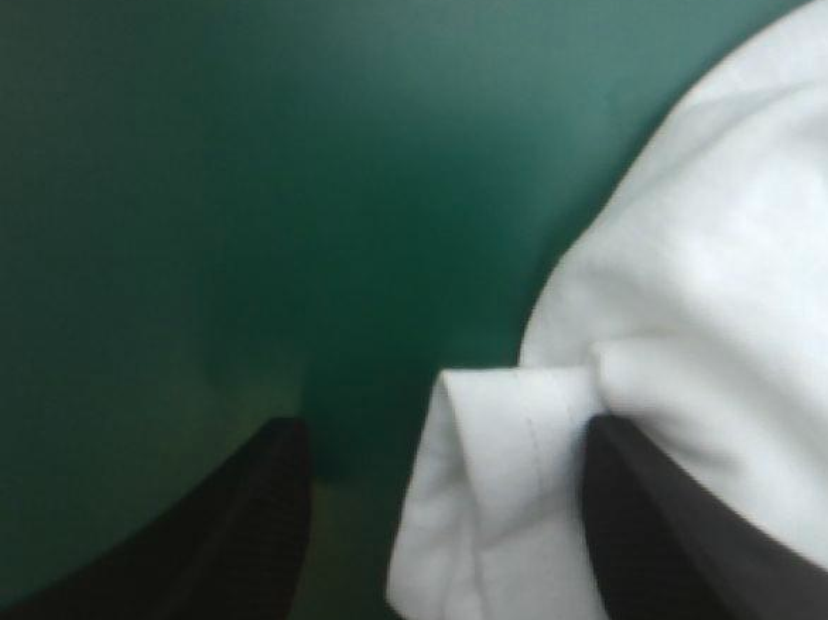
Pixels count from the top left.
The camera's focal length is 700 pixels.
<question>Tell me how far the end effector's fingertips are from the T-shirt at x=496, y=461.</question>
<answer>Around 0.8 centimeters, I'd say.</answer>
